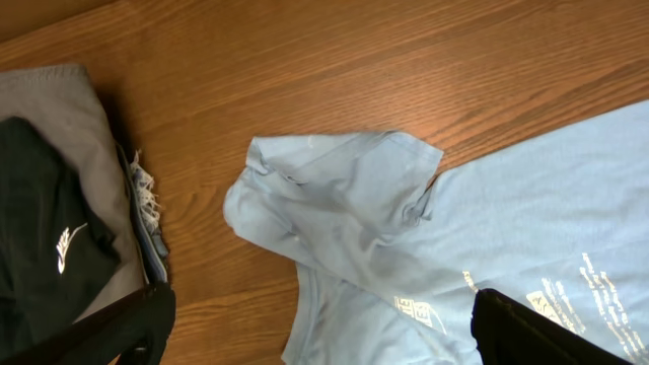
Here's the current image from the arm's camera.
(1) Range to the black garment at (42,252) (inches)?
Solution: 11.2 inches
(2) Let me know the depth of the small white logo at (63,247). (Unit: inches)
Solution: 11.1 inches
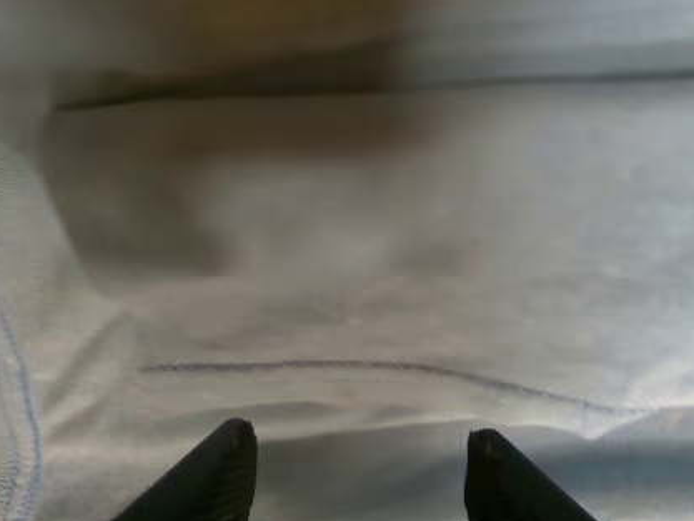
(3) Range to the fabric at (496,207) (inches)?
Solution: 4.3 inches
(4) Let me know the depth of the spot at (158,367). (Unit: inches)
Solution: 5.7 inches
